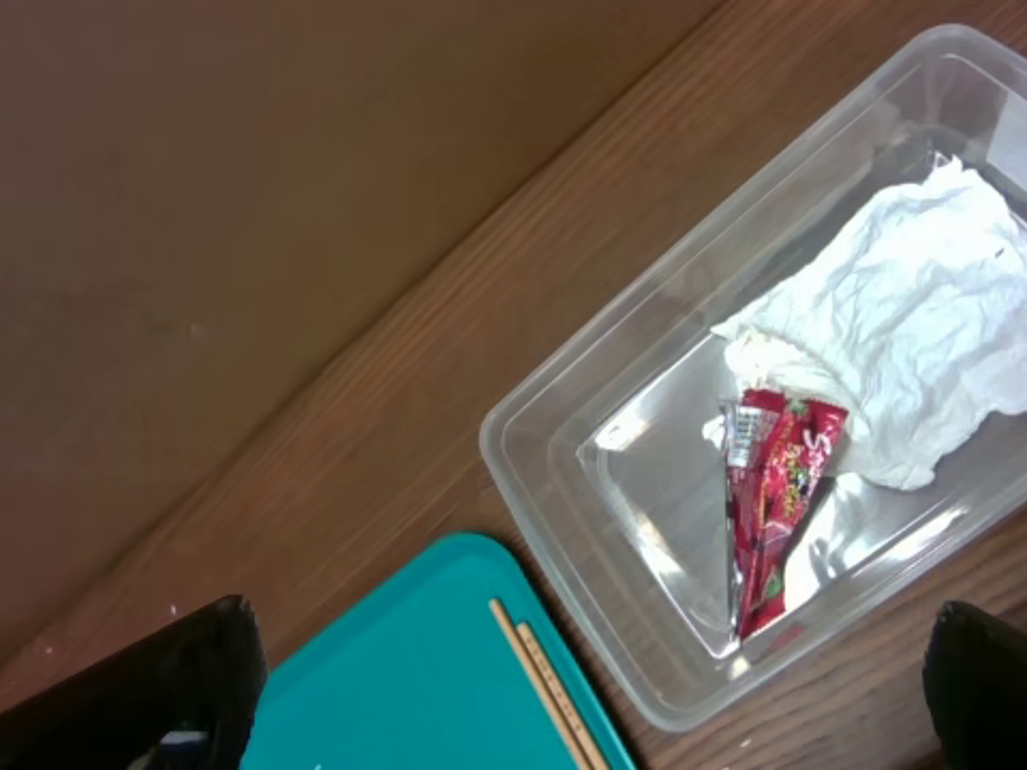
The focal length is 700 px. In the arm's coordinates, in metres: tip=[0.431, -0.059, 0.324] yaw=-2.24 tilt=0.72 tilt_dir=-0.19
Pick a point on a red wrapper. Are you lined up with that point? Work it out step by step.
Red wrapper: at (773, 503)
Spot straight below the gripper: (812, 551)
Error right in the image ~ -0.013 m
Error up in the image ~ 0.026 m
Image right, in the arm's axes = (cos(yaw), sin(yaw)) = (cos(-2.24), sin(-2.24)) = (-0.620, -0.784)
Image up, in the arm's axes = (-sin(yaw), cos(yaw)) = (0.784, -0.620)
Move = error right * image right + error up * image up = -0.013 * (-0.620, -0.784) + 0.026 * (0.784, -0.620) = (0.028, -0.006) m
New position = tip + move = (0.431, -0.059) + (0.028, -0.006) = (0.459, -0.065) m
Length of the move = sqrt(0.028**2 + (-0.006)**2) = 0.029 m
Lined up (within 0.02 m)? 0.029 >= 0.02, so no
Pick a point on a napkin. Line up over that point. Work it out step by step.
Napkin: at (918, 330)
Spot straight below the gripper: (812, 551)
Error right in the image ~ 0.064 m
Error up in the image ~ 0.117 m
Image right, in the arm's axes = (cos(yaw), sin(yaw)) = (cos(-2.24), sin(-2.24)) = (-0.620, -0.784)
Image up, in the arm's axes = (-sin(yaw), cos(yaw)) = (0.784, -0.620)
Move = error right * image right + error up * image up = 0.064 * (-0.620, -0.784) + 0.117 * (0.784, -0.620) = (0.052, -0.123) m
New position = tip + move = (0.431, -0.059) + (0.052, -0.123) = (0.483, -0.182) m
Length of the move = sqrt(0.052**2 + (-0.123)**2) = 0.134 m
Lined up before moving (within 0.02 m)? 0.134 >= 0.02, so no
